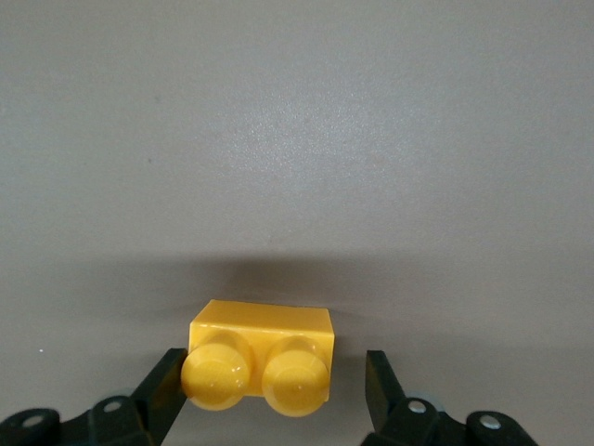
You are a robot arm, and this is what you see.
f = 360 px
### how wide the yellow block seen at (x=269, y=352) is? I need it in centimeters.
Around 5.8cm across.

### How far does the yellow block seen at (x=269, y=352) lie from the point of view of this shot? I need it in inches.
Roughly 5.8in from the viewpoint.

